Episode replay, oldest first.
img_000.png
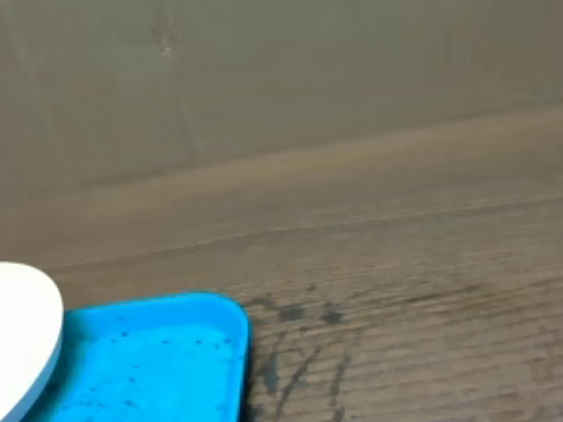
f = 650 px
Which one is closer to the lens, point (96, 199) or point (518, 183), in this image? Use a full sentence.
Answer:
Between point (96, 199) and point (518, 183), the one closer to the camera is point (518, 183).
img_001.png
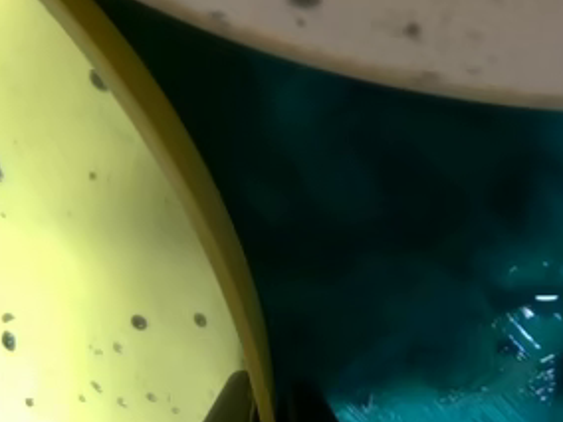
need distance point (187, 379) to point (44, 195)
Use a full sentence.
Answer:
Point (44, 195) lies at a distance from point (187, 379) of about 36 mm.
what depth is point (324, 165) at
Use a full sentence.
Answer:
Looking through the camera, point (324, 165) is about 83 mm away.
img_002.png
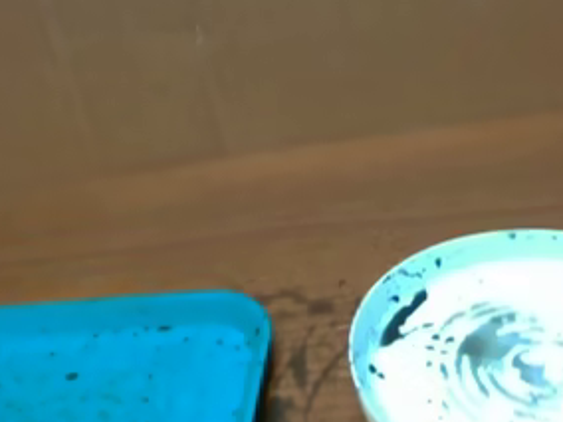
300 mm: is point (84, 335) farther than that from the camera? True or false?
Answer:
true
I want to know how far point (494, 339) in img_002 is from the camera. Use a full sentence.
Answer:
The camera is separated from point (494, 339) in img_002 by 335 mm.
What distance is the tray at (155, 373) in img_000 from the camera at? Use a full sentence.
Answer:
As far as I can tell, the tray at (155, 373) in img_000 is 384 mm from the camera.
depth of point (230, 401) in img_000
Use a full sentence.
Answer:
The camera sees point (230, 401) in img_000 at a depth of 338 mm.
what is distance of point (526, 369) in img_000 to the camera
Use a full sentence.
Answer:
The distance between the lens and point (526, 369) in img_000 is 329 mm.
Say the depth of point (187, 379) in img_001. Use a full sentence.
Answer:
The range from the camera to point (187, 379) in img_001 is 101 mm.
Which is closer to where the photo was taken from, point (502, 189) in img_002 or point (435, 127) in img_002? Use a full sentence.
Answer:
The nearer to the camera, of point (502, 189) in img_002 and point (435, 127) in img_002, is point (502, 189) in img_002.
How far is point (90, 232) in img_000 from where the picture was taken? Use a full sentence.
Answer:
From the lens, point (90, 232) in img_000 is about 572 mm away.
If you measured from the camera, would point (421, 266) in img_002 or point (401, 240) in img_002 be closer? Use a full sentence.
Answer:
Comparing point (421, 266) in img_002 with point (401, 240) in img_002, the nearer to the camera is point (421, 266) in img_002.
